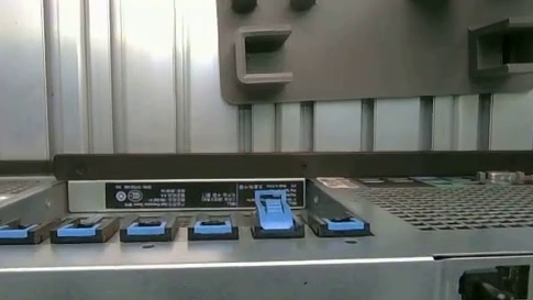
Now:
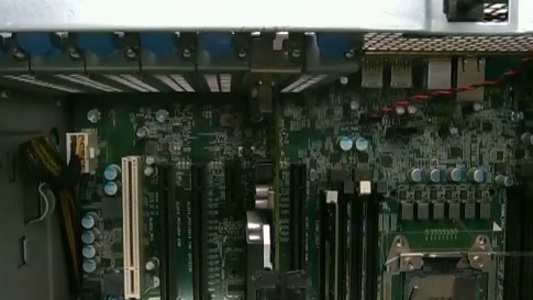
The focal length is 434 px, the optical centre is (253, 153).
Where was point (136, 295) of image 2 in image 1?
out of view
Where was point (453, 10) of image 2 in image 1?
[469, 292]
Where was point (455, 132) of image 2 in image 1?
hidden
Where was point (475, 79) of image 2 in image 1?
hidden
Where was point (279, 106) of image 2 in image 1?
hidden
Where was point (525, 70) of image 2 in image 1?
out of view
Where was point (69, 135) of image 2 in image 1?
hidden
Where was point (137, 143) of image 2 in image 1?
hidden
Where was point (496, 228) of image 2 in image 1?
out of view
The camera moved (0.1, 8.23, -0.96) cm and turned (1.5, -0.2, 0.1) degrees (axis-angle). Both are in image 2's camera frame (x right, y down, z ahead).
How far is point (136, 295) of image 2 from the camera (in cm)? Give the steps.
Match in image 1: out of view, so can't triangulate
Depth ≈ 26.0 cm
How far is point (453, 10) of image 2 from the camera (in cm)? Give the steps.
Match in image 1: (469, 292)
Lens distortion: small
With the camera's turn undone = (469, 292) rotated by (-1.5, 0.2, -0.1) degrees = (473, 305)
Shift in y = 305 - 10 = 295 px
Pixels from centre = 305 - 153 = 152 px
Depth = (focal length × move down - pixels from centre × move ahead) / shift = (434 × 8.23 - 152 × (-0.96)) / 295 = (3571.82 - (-145.92)) / 295 = 3717.74 / 295 = 12.6 cm
